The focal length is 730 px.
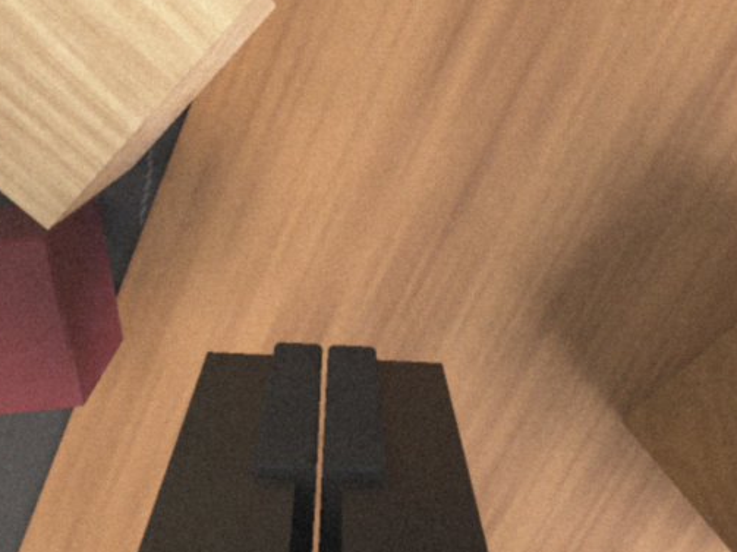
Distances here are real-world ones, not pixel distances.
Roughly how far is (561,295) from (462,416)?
0.03m

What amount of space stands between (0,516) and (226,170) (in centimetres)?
8.8

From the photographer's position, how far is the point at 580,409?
0.15m

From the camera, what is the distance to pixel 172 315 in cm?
13.8

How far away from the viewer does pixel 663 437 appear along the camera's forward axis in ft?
0.46

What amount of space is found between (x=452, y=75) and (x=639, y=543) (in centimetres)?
10.9

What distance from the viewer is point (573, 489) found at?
0.16m

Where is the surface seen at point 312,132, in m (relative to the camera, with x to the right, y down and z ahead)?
(-0.010, -0.026, 0.129)

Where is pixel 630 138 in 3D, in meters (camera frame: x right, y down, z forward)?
(0.048, -0.025, 0.135)

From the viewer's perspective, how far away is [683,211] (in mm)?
140

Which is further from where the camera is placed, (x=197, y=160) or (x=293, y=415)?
(x=197, y=160)

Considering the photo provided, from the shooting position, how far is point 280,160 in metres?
0.13

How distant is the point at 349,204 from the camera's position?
13.4 cm

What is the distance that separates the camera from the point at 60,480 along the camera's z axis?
0.15 metres

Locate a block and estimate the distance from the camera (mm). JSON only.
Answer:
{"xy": [49, 34], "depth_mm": 79}

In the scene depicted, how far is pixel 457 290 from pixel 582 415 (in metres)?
0.04
